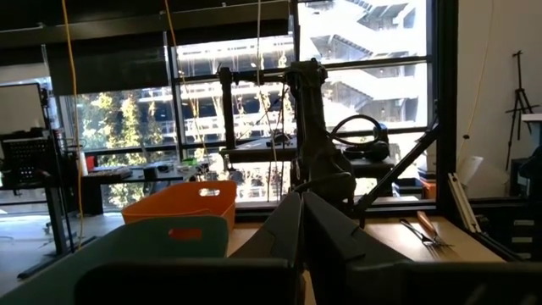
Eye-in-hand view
- depth to the green plastic bin @ (190, 236): 48 centimeters
- gripper-frame in-plane fingertip move to the green plastic bin @ (190, 236): left: 15 centimeters, then down: 24 centimeters
